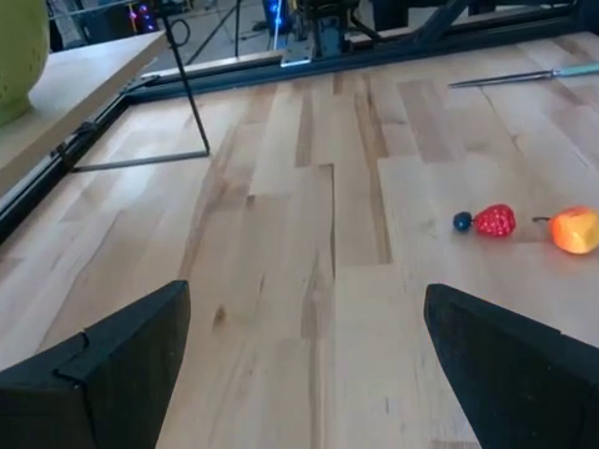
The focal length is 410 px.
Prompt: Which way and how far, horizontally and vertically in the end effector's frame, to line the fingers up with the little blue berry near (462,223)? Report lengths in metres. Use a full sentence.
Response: In the end effector's frame, pointing the fingers straight at the little blue berry near (462,223) calls for a shift of 0.13 metres right and 0.04 metres down.

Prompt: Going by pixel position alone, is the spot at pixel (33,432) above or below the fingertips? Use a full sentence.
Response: In the picture, the spot at pixel (33,432) is below the fingertips.

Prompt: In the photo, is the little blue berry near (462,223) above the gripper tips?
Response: Yes.

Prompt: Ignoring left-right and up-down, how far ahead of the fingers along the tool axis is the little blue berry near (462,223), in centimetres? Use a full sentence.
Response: Along the tool axis, the little blue berry near (462,223) sits beyond the tool tip by 19 centimetres.

